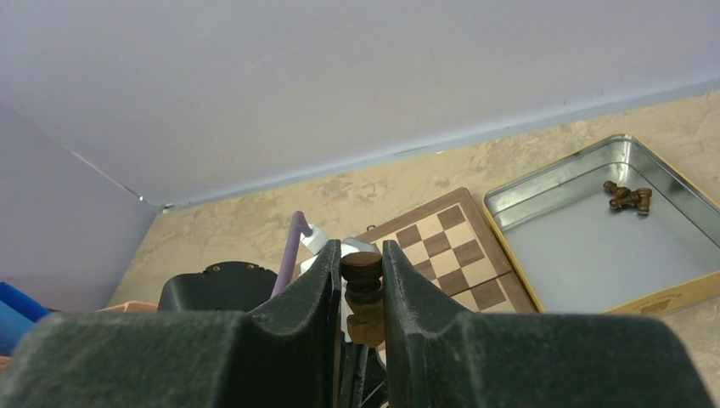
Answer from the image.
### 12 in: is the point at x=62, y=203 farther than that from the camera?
yes

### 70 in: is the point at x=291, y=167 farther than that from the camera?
no

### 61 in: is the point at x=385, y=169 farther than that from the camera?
no

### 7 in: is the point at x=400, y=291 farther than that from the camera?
no

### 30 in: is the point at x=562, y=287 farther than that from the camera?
no

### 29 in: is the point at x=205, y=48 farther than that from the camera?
no

